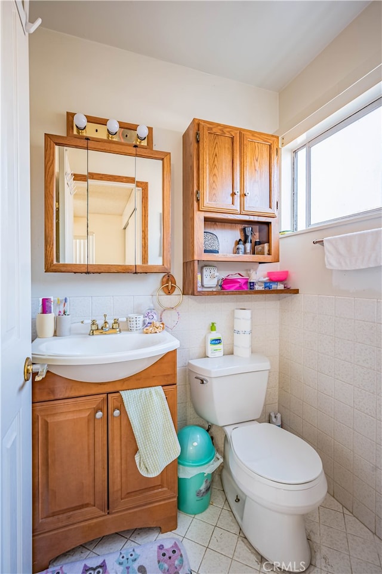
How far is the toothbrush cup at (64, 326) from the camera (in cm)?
132.9
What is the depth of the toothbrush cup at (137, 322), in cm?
145.1
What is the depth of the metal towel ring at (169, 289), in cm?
160.8
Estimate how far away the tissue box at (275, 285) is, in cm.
175.2
